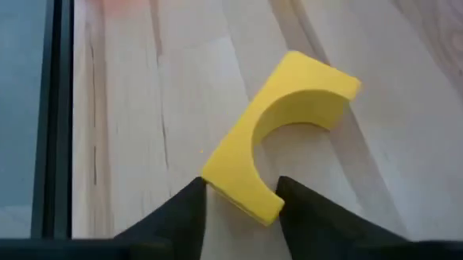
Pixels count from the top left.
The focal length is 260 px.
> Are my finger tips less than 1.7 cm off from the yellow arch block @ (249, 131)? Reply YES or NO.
NO.
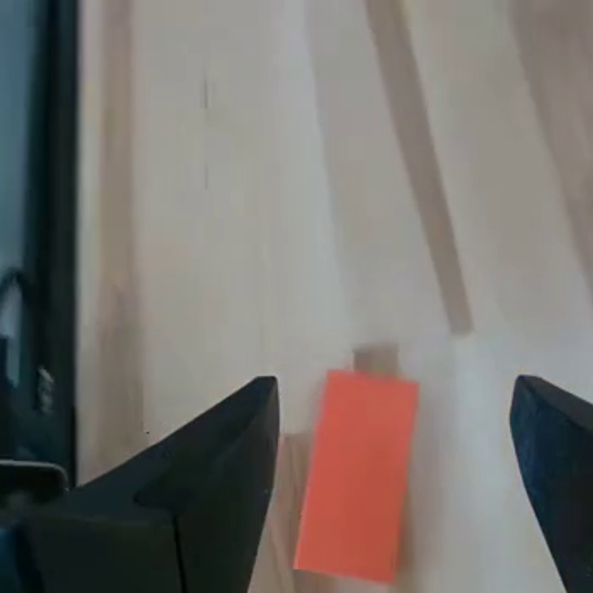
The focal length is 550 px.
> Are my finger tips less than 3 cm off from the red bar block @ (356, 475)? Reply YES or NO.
NO.
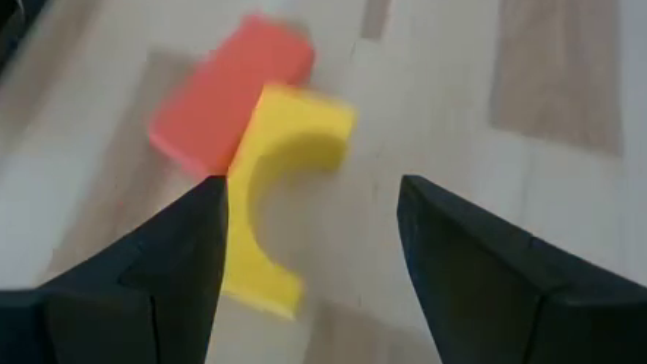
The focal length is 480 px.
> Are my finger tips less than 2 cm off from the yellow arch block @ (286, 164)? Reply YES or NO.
NO.
